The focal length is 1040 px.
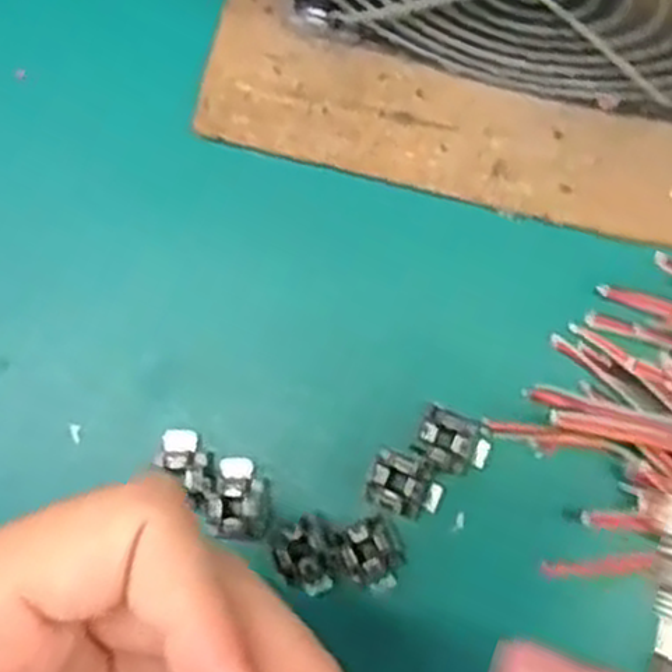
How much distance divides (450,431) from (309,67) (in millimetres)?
107

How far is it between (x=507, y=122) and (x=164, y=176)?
0.309ft

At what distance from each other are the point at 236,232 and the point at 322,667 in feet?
0.431

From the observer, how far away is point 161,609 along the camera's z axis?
0.174 meters

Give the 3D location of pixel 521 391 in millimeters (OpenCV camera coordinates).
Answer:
(48, 14, 266)

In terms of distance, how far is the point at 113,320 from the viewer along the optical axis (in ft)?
0.922

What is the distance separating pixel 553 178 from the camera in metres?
0.275

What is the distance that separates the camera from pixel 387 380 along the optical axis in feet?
0.901

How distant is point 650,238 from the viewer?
0.270 m

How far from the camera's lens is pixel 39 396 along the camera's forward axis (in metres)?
0.277

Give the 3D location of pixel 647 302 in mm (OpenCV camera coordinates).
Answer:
(81, -9, 265)

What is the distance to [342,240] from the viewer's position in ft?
0.912

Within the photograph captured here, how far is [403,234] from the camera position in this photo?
0.276m

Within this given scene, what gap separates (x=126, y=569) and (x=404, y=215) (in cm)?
13.4

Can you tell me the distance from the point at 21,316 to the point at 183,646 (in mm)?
136

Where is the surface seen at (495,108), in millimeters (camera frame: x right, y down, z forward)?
(43, -62, 277)

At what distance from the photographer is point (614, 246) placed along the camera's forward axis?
0.887ft

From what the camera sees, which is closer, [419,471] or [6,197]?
[419,471]
